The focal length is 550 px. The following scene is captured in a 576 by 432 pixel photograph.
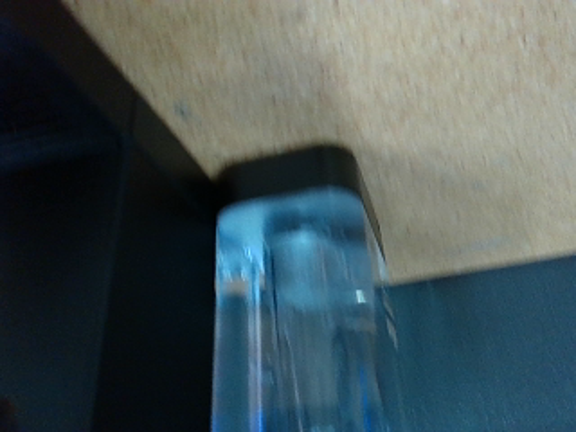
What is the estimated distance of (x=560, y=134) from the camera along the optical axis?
0.29 metres

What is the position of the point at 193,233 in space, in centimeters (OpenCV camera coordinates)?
(-4.9, 0.9, 26.2)

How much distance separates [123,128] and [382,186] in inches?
6.21

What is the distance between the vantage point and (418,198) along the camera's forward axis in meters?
0.34

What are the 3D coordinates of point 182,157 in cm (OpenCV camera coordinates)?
(-5.6, -2.8, 26.9)

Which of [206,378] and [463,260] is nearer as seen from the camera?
[206,378]

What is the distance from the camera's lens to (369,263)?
0.870ft

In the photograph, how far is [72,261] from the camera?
0.20 metres

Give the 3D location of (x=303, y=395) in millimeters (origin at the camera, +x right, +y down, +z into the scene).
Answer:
(3, 78, 240)

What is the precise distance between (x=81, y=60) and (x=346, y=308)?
0.496ft

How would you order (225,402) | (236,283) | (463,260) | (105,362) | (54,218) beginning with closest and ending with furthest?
(105,362), (54,218), (225,402), (236,283), (463,260)

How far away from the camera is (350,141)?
0.922ft

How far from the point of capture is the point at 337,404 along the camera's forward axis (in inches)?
9.31

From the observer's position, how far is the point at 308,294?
0.26 metres

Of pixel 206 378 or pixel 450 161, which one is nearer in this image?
pixel 206 378

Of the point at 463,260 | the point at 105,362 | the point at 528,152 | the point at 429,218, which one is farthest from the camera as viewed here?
the point at 463,260

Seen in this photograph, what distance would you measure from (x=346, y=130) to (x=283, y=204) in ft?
0.16

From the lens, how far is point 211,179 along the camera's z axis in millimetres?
300

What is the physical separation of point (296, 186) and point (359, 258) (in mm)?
47

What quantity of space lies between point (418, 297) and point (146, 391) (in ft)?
0.94

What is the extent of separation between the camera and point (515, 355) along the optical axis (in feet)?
1.32

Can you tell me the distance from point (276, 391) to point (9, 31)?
0.17 metres

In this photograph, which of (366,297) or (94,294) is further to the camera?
(366,297)
